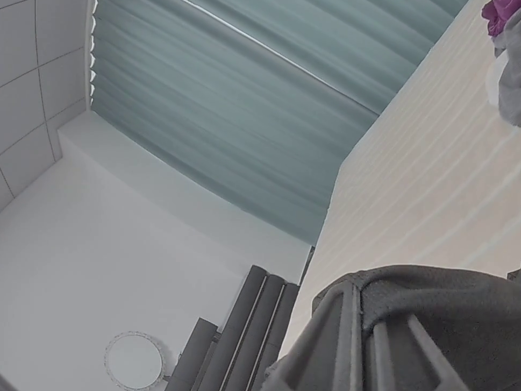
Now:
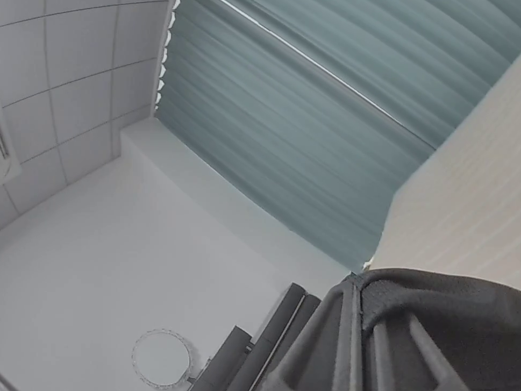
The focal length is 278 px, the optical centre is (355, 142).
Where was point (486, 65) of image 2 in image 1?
[429, 23]
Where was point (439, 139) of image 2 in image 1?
[382, 105]
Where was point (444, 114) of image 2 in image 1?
[386, 79]
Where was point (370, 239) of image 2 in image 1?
[322, 213]
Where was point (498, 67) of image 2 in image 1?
[442, 24]
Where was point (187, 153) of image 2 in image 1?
[130, 144]
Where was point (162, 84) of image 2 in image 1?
[93, 74]
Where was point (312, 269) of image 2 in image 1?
[272, 249]
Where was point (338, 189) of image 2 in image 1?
[286, 166]
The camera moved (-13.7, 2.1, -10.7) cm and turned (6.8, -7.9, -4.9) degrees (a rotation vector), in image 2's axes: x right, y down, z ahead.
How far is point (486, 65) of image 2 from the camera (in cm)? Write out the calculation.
Match in image 1: (429, 23)
Lens distortion: too large to triangulate
Depth ~ 161.8 cm
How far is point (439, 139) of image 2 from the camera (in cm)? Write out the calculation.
Match in image 1: (382, 105)
Lens distortion: small
Without the rotation = (382, 105) rotated by (-6.8, 7.9, 4.9) degrees = (423, 142)
Parallax in x = 423 - 439 = -16 px
Pixels from centre = 423 - 355 = 68 px
Depth = (focal length * move right - pixels from centre * move ahead) / parallax = (278 * (-13.7) - 68 * (-10.7)) / (-16) = (-3808.6 - (-727.6)) / (-16) = -3081 / (-16) = 192.6 cm
